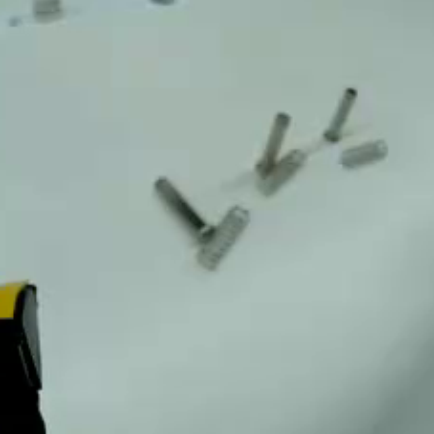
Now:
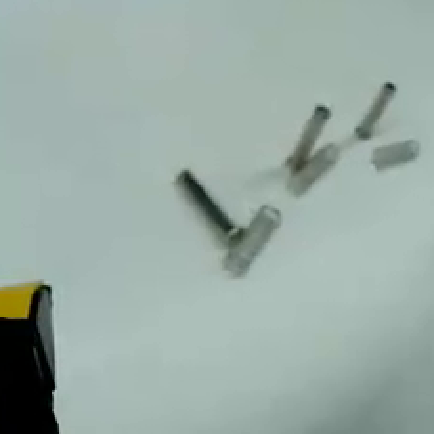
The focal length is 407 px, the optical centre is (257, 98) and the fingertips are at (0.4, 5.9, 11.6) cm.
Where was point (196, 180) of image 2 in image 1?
[171, 184]
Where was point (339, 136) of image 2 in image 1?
[307, 140]
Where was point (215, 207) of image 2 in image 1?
[187, 206]
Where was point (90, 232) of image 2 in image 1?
[76, 237]
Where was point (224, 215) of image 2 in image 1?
[196, 213]
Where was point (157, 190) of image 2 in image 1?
[136, 196]
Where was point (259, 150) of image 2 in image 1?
[230, 156]
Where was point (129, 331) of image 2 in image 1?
[111, 323]
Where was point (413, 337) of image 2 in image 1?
[385, 332]
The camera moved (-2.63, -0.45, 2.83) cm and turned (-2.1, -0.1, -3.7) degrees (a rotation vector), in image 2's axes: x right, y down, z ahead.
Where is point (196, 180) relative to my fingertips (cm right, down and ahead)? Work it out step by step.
Same point in image 1: (171, 184)
Lens distortion: small
Without the rotation = (171, 184) rotated by (2.1, 0.1, 3.7) degrees = (167, 163)
Disparity in x = 167 - 196 = -29 px
Pixels from centre = 167 - 257 = -90 px
Depth = (focal length * move right - pixels from centre * move ahead) / disparity = (407 * (-2.63) - (-90) * 2.83) / (-29) = (-1070.41 - (-254.7)) / (-29) = -815.71 / (-29) = 28.1 cm
Right of the camera ~ -4.3 cm
Down from the camera ~ 5.8 cm
Offset = (right, down, depth) - fingertips = (-4.3, 5.8, 28.1) - (0.4, 5.9, 11.6) = (-4.7, -0.1, 16.5) cm
Between the fingers? no
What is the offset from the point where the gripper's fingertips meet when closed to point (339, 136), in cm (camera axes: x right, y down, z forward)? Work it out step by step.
Same point in image 1: (307, 140)
Lens distortion: small
Without the rotation = (307, 140) rotated by (2.1, 0.1, 3.7) degrees = (305, 128)
Disparity in x = 305 - 339 = -34 px
Pixels from centre = 305 - 257 = 48 px
Depth = (focal length * move right - pixels from centre * move ahead) / disparity = (407 * (-2.63) - 48 * 2.83) / (-34) = (-1070.41 - 135.84) / (-34) = -1206.25 / (-34) = 35.5 cm
Right of the camera = (x - centre x) * depth / focal length = (339 - 257) * 35.5 / 407 = 7.2 cm
Down from the camera = (y - centre y) * depth / focal length = (136 - 98) * 35.5 / 407 = 3.3 cm
Offset = (right, down, depth) - fingertips = (7.2, 3.3, 35.5) - (0.4, 5.9, 11.6) = (6.8, -2.6, 23.9) cm
Between the fingers? no
